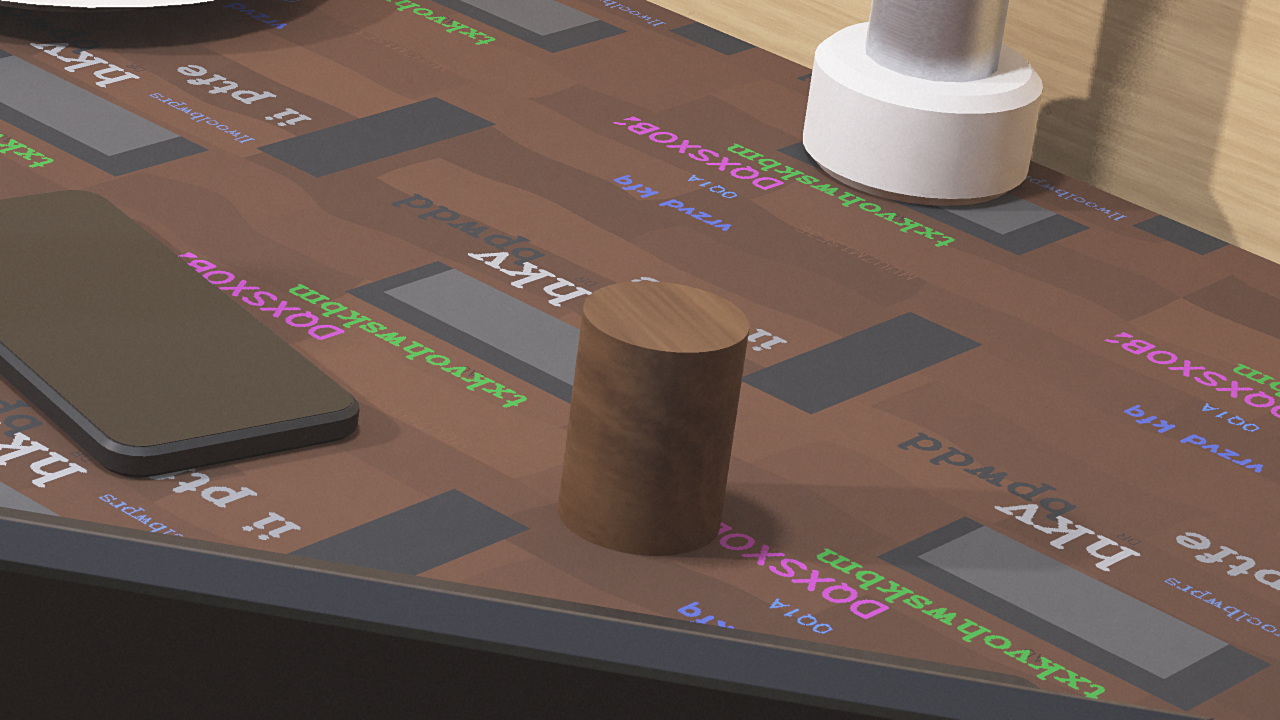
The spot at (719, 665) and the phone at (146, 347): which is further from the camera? The phone at (146, 347)
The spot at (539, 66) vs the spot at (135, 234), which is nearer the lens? The spot at (135, 234)
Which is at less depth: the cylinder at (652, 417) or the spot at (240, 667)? The spot at (240, 667)
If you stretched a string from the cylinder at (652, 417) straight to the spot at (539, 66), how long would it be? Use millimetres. ~322 millimetres
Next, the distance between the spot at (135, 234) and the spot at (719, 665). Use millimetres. ~577 millimetres
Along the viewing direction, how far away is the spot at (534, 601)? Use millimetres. ~906 millimetres
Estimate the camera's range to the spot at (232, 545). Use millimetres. ~913 millimetres
